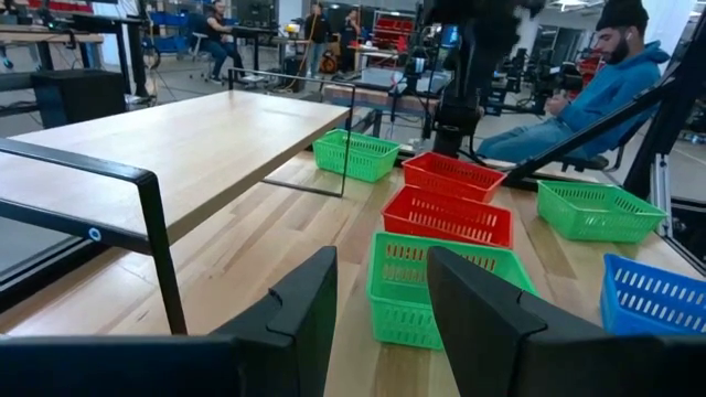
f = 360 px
[request] If the gripper moves 90 cm in the direction it points, is it still short of the red basket near (477, 220), or not? Yes or no?
[reply] no
[request] What's the left-right and up-down distance between where the gripper is pointing and the blue basket near (653, 299) (cm)? Tell me briefly.
[reply] Adjust 31.0 cm right and 17.4 cm down.
[request] What side-to-side motion aligns the claw with the red basket near (477, 220) (cm)? Tell me briefly.
[reply] 15.6 cm right or so.
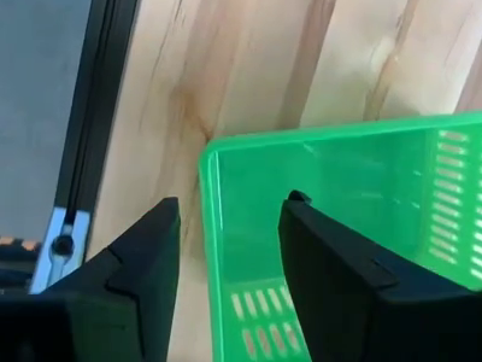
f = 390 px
[request] If the gripper moves 4.8 cm in the direction it points, is it still short of the green basket near (427, 181), or not? Yes or no?
[reply] yes
[request] What side-to-side motion aligns the claw with the green basket near (427, 181) (cm)? Tell me briefly.
[reply] 12.6 cm right or so.
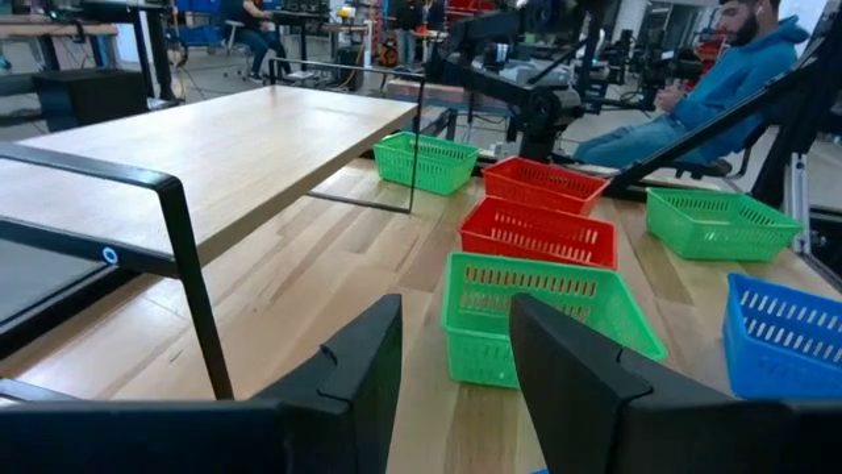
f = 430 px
[request] If the gripper moves 11 cm in the direction it points, is it still short of the green basket near (588, 294), or not? Yes or no?
[reply] yes
[request] What side-to-side motion aligns the claw with the green basket near (588, 294) (cm)? Tell me briefly.
[reply] 13.5 cm right or so.
